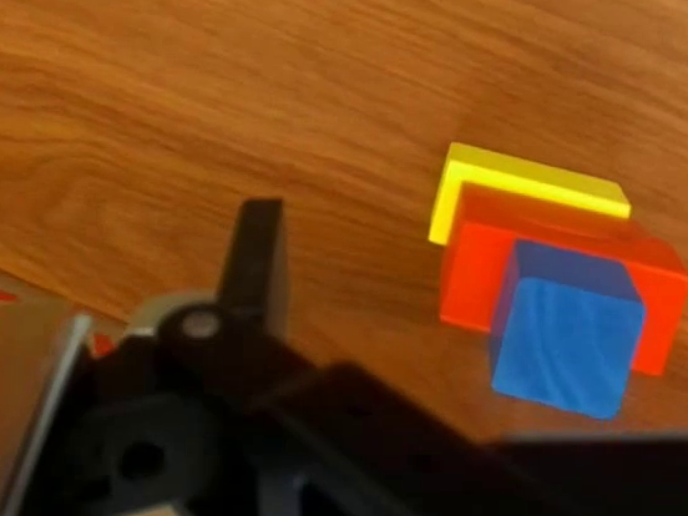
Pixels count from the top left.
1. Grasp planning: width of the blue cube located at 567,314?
Best guess: 33 millimetres.
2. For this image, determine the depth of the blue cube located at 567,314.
Approximately 209 millimetres.
